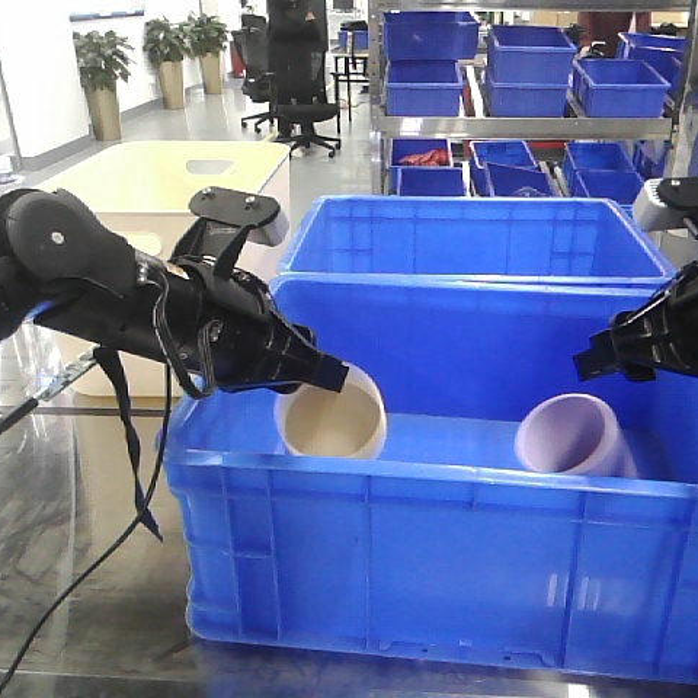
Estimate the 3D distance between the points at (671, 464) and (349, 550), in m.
0.372
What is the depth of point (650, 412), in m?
0.758
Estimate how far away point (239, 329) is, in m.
0.433
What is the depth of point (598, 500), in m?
0.451
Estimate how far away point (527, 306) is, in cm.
71.7
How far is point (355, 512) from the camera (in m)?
0.476
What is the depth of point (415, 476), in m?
0.450
